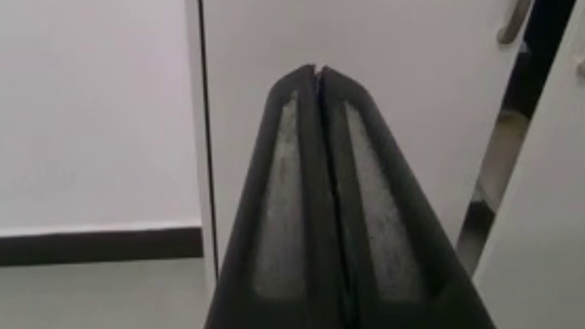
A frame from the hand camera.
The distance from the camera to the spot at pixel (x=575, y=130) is 60.8 cm.
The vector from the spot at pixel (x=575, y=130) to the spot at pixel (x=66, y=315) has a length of 75.8 cm.
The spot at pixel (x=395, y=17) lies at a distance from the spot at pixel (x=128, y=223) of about 66.8 cm.
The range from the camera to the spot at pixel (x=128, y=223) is 104.5 cm.
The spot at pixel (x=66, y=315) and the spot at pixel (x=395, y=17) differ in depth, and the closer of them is the spot at pixel (x=395, y=17).
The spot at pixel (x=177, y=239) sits 107.0 cm from the camera.
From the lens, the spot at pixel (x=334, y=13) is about 48.0 cm away.
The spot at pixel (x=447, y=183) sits 64.1 cm from the camera.
